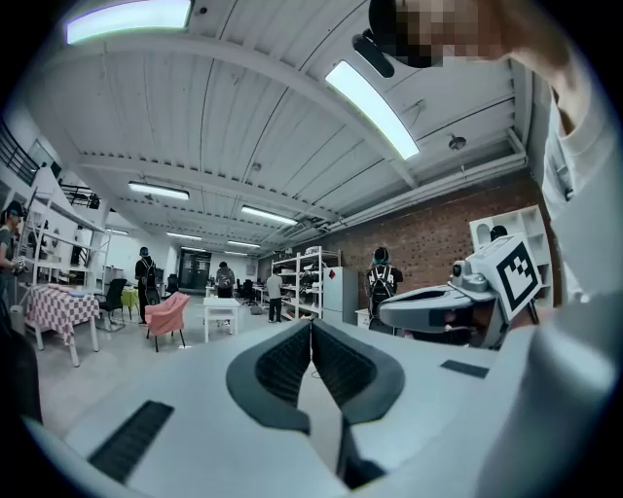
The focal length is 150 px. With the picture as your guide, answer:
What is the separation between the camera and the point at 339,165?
6.612ft

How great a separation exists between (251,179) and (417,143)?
8.377 ft

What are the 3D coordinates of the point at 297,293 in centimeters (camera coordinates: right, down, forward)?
(-33.8, 118.9, 373.3)

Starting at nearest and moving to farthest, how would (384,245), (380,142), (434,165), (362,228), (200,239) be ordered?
1. (380,142)
2. (434,165)
3. (384,245)
4. (362,228)
5. (200,239)

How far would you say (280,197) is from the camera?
2.772 meters

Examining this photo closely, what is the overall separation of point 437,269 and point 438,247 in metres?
0.345

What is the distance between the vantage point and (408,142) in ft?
3.587

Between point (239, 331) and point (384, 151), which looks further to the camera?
point (239, 331)

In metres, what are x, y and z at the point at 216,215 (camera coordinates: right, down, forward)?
(-2.633, -0.910, 3.693)

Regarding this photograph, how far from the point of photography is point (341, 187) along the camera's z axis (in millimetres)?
2523

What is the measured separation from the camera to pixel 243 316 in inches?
166.47

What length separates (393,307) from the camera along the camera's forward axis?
5.67 inches

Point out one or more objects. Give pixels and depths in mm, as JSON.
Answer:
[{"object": "distance", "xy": [224, 282], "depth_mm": 3365}]

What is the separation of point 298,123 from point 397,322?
191.3 cm

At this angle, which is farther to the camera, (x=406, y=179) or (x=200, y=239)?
(x=200, y=239)

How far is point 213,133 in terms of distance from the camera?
4.422ft

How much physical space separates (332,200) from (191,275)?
6035 mm

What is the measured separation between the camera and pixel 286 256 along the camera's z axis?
4.904 meters
